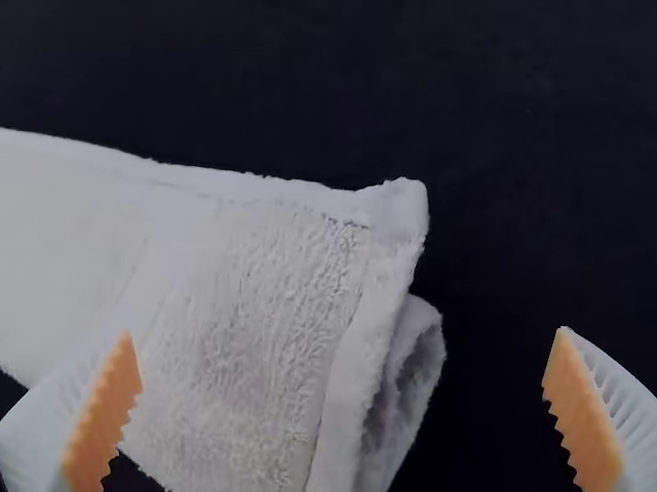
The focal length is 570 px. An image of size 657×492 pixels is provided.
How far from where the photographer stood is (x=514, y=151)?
15.0cm

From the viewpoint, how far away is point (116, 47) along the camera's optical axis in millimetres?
234

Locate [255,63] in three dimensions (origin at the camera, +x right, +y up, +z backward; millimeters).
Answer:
(-30, 71, -194)

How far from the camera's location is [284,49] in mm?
190

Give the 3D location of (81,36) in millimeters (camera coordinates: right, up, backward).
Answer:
(-136, 119, -250)

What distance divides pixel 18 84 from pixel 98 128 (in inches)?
4.14

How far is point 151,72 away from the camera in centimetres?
21.6

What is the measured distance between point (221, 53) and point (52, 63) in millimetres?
127

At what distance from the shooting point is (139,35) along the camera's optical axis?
0.749 ft

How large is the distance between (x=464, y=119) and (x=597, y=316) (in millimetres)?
69

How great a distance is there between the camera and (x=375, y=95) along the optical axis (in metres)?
0.171

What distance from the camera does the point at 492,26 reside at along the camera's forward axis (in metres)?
0.161

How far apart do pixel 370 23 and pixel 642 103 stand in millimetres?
96

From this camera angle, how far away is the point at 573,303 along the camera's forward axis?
134 mm

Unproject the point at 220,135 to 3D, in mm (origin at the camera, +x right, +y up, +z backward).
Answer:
(-41, 43, -191)

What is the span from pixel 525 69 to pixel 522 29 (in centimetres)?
1.6

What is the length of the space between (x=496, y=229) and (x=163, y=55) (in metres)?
0.156

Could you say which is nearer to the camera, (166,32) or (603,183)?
(603,183)

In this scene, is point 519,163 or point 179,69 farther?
point 179,69

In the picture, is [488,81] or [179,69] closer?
[488,81]

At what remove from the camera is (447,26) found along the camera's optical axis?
0.550ft
